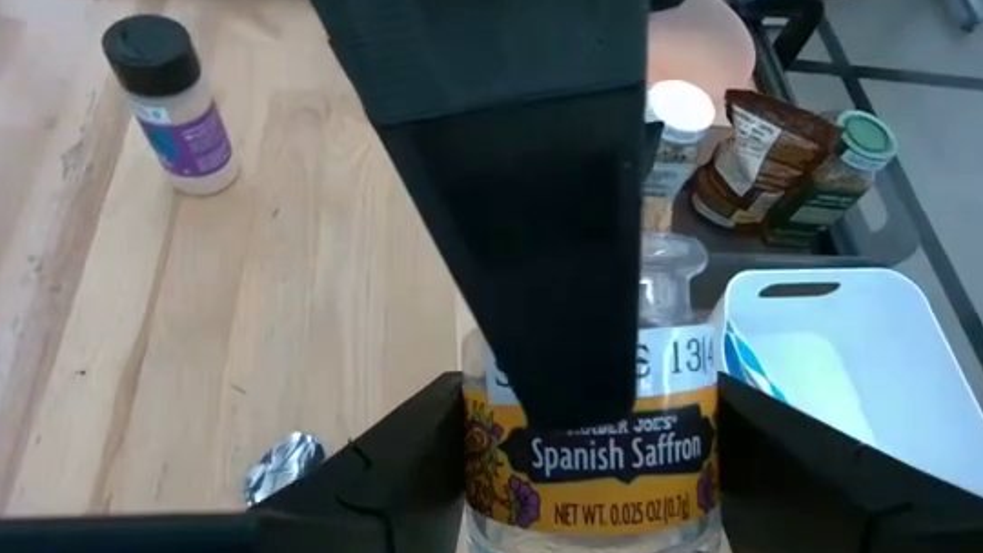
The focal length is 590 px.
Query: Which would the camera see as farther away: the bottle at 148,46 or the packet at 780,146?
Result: packet
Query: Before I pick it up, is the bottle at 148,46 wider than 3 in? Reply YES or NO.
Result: NO
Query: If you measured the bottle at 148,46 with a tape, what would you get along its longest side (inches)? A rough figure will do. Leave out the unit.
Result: 5
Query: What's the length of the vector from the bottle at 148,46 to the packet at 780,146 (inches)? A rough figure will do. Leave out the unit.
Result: 15
